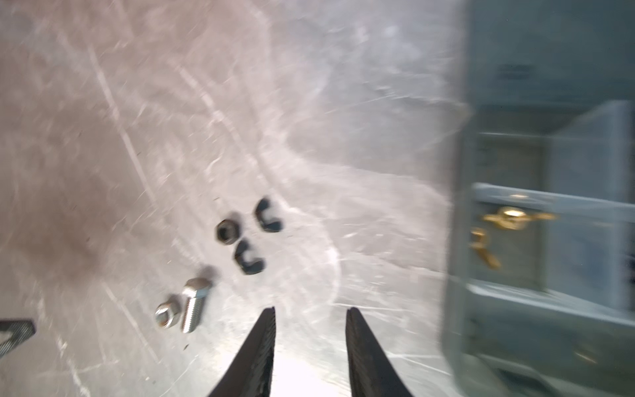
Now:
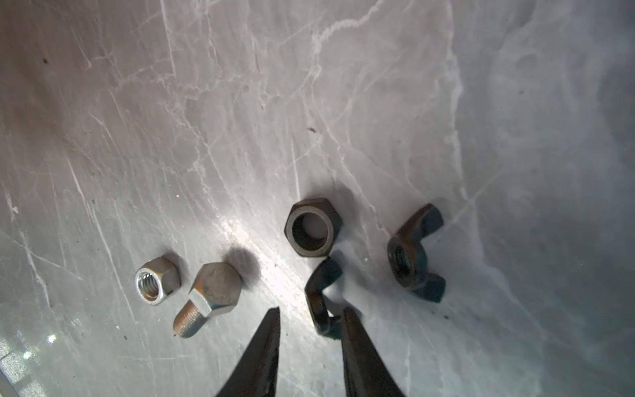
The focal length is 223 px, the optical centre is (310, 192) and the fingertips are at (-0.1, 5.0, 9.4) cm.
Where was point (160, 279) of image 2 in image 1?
[168, 307]
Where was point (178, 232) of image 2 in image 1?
[173, 280]
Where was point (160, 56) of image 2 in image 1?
[149, 205]
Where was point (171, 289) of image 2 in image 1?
[176, 312]
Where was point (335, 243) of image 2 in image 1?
[240, 235]
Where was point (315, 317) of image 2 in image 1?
[240, 265]
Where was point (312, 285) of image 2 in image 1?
[235, 253]
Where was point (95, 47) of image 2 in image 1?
[116, 218]
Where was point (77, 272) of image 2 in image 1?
[114, 358]
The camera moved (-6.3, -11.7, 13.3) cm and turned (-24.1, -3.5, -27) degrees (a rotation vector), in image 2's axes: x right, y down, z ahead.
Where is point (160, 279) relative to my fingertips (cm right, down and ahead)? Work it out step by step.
Same point in image 1: (168, 307)
Lens distortion: small
With the camera's turn undone = (168, 307) rotated by (24.1, 3.5, 27) degrees = (181, 141)
Parallax in y = 141 - 279 = -138 px
Pixels from centre = 141 - 192 = -51 px
Depth = (focal length * move down - pixels from centre * move ahead) / parallax = (223 * (-11.7) - (-51) * 13.3) / (-138) = (-2609.1 - (-678.3)) / (-138) = -1930.8 / (-138) = 14.0 cm
Right of the camera: about -9.4 cm
Down from the camera: about 5.1 cm
Offset = (right, down, depth) - fingertips = (-9.4, 5.1, 14.0) - (-0.1, 5.0, 9.4) = (-9.3, 0.1, 4.6) cm
Would the fingertips close on that exact spot? no
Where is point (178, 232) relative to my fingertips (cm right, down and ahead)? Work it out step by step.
Same point in image 1: (173, 280)
Lens distortion: small
With the camera's turn undone = (173, 280) rotated by (24.1, 3.5, 27) degrees = (190, 120)
Parallax in y = 120 - 232 = -112 px
Pixels from centre = 120 - 192 = -72 px
Depth = (focal length * move down - pixels from centre * move ahead) / parallax = (223 * (-11.7) - (-72) * 13.3) / (-112) = (-2609.1 - (-957.6)) / (-112) = -1651.5 / (-112) = 14.7 cm
Right of the camera: about -8.7 cm
Down from the camera: about 2.4 cm
Offset = (right, down, depth) - fingertips = (-8.7, 2.4, 14.7) - (-0.1, 5.0, 9.4) = (-8.6, -2.6, 5.3) cm
Would the fingertips close on that exact spot? no
